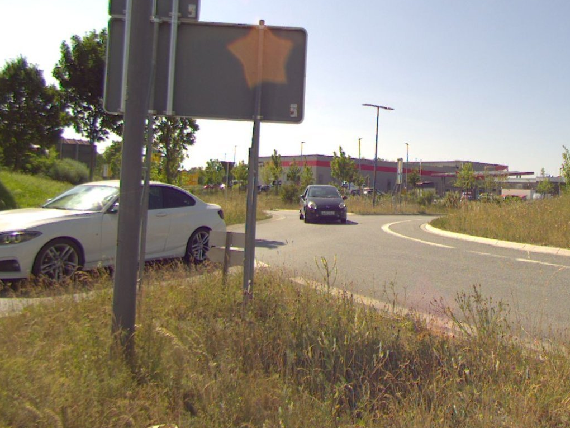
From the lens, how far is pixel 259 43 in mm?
5286

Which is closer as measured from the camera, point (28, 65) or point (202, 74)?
point (202, 74)

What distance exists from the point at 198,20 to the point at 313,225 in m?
12.6

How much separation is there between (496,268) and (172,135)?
464 inches

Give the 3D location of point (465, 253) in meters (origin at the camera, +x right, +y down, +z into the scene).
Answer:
(3.64, 0.77, 10.81)

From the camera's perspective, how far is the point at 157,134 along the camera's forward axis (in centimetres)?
1767

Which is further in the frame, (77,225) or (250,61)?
(77,225)

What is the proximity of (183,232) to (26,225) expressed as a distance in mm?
2480

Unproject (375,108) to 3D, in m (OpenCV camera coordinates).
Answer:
(6.09, -6.81, 36.11)

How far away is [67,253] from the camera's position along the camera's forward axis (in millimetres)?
8110

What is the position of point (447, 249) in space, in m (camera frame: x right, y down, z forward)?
(3.46, 0.73, 11.44)

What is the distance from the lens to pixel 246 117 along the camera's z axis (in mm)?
5095

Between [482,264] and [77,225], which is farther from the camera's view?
[482,264]

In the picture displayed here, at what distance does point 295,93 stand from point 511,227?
10.7 metres

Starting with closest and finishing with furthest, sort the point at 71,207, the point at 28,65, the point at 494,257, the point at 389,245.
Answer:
1. the point at 71,207
2. the point at 494,257
3. the point at 389,245
4. the point at 28,65

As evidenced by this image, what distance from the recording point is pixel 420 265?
30.4ft

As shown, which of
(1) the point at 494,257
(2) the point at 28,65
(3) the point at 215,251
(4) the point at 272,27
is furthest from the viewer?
(2) the point at 28,65

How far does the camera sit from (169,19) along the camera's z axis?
525 cm

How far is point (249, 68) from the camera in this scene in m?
5.36

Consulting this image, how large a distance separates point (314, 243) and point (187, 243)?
134 inches

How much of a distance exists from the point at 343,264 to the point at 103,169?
2969 inches

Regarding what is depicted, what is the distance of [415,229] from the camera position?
16.5 metres

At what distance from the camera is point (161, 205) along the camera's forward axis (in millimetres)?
9841
